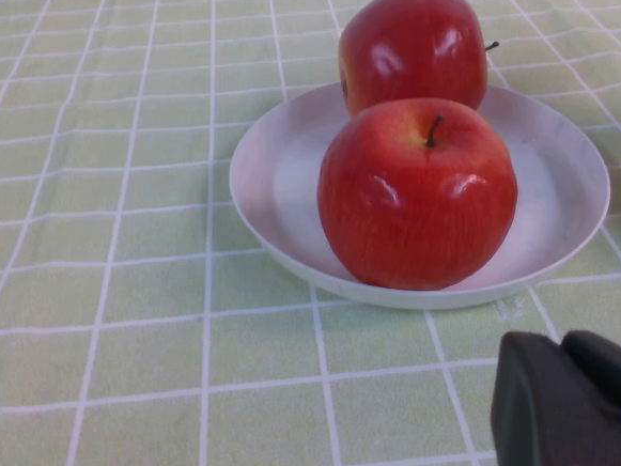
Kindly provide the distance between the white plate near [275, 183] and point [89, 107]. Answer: 0.16 m
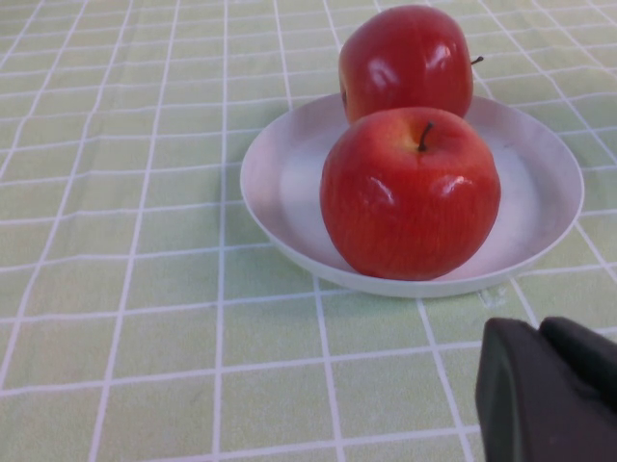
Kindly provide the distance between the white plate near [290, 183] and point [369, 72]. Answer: 0.08 m
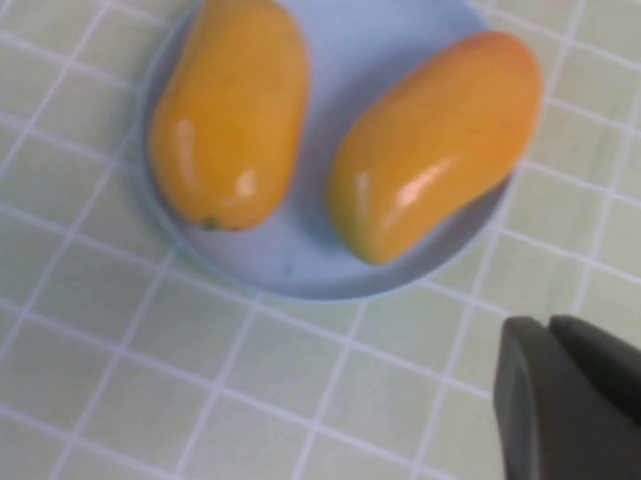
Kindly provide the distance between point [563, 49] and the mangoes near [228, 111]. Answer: 0.21 m
